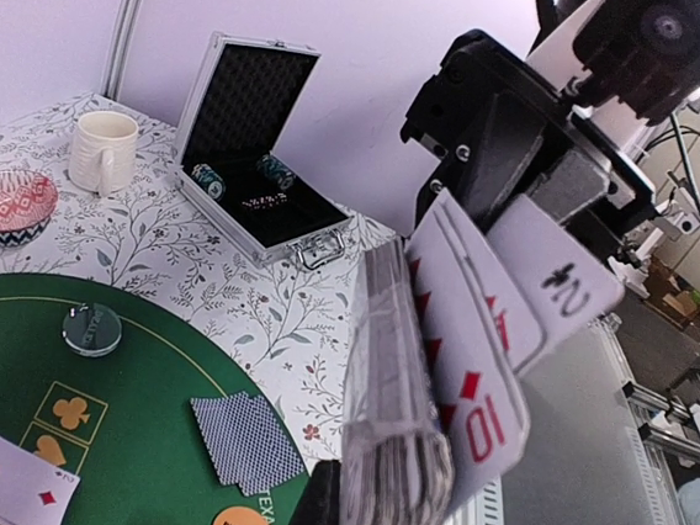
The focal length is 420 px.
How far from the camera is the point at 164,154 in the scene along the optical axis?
0.653m

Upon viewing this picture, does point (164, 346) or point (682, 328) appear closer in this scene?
point (164, 346)

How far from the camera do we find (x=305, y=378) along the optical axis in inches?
17.18

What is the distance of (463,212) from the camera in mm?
106

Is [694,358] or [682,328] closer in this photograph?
[694,358]

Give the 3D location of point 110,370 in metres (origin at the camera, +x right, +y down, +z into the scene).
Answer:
(-0.221, 0.099, 0.336)

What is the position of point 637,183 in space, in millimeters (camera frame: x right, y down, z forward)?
(110, -31, 133)

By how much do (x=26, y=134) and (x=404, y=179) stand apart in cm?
69.0

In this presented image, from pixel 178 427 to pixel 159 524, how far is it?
0.091 meters

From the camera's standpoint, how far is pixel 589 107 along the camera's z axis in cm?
13.5

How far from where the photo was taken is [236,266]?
52.3cm

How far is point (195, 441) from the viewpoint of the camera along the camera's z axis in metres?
0.325

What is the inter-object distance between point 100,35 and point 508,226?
0.880 meters

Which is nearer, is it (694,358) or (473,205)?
(473,205)

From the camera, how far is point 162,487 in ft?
0.916

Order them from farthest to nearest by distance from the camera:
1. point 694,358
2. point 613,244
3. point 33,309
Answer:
point 694,358
point 33,309
point 613,244

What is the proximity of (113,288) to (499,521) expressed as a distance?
1.600 feet

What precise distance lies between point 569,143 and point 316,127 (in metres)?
0.691

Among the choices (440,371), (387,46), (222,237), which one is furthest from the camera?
(387,46)

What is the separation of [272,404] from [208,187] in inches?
13.22

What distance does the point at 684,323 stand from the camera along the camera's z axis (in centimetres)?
394.3

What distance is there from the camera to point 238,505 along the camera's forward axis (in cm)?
29.7

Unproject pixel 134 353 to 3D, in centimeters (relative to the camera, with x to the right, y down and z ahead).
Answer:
(-20.7, 8.7, 36.3)
